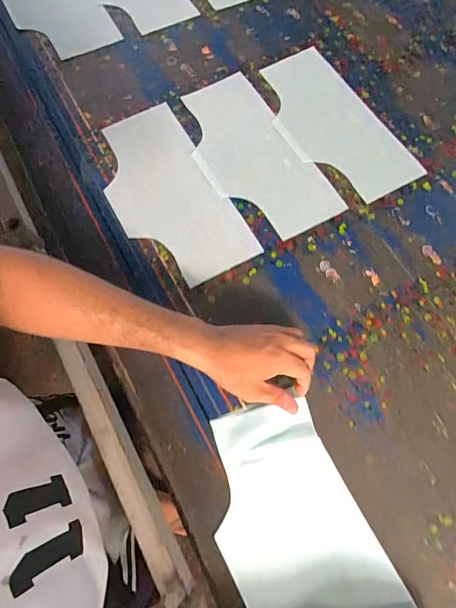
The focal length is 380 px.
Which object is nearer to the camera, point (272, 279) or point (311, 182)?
point (272, 279)

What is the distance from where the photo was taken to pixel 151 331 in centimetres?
41.6

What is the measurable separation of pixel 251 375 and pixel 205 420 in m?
0.110

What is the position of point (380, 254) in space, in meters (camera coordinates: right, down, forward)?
(0.230, -0.074, 0.578)

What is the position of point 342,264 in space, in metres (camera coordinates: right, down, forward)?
(0.171, -0.059, 0.571)

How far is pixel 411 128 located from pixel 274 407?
1.782 feet

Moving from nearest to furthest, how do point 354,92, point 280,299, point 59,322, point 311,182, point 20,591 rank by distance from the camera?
point 20,591 < point 59,322 < point 280,299 < point 311,182 < point 354,92

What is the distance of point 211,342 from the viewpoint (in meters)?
0.434

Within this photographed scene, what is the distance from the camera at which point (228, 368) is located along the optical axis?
426 mm

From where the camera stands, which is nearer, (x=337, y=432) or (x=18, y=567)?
(x=18, y=567)

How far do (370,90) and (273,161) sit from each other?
0.813 ft

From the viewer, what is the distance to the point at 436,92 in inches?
27.47

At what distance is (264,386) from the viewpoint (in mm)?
438

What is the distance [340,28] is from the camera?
75.9 cm

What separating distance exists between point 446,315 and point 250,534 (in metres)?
0.396

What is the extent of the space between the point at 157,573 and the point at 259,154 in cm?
60.4

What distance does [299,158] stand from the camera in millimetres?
635

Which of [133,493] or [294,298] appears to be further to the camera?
[294,298]

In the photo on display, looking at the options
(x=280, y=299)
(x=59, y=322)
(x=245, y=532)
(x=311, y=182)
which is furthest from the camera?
(x=311, y=182)

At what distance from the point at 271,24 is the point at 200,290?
57.3 cm

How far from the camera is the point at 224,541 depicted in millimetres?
450

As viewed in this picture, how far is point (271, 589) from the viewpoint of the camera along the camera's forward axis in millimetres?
431

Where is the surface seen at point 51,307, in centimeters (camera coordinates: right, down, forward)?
(-18.1, 0.4, 39.4)
